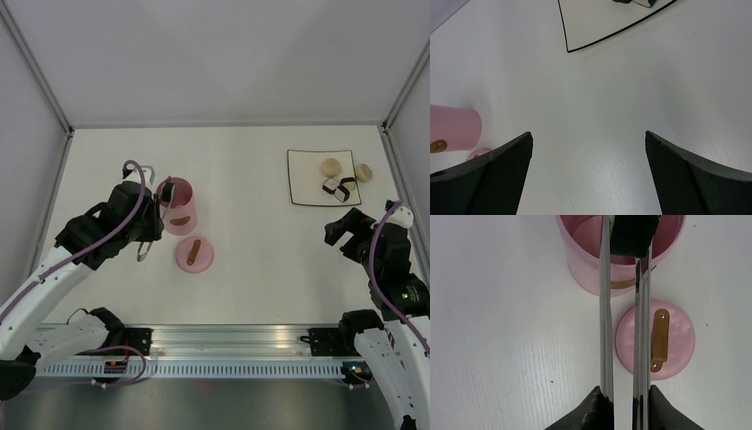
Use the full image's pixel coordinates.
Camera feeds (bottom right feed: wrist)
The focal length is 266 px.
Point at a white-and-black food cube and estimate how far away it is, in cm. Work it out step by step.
Position in the image: (637, 221)
Opposite edges: (613, 222), (657, 227)
Apparent span = sqrt((657 - 613)^2 + (227 - 222)^2) = 44 px
Physical span ≈ 2.3 cm
Distance = focal length * physical span / apparent span = 266 * 2.3 / 44 = 13.9 cm
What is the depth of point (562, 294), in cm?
34.7
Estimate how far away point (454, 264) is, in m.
0.326
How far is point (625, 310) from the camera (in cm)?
35.9
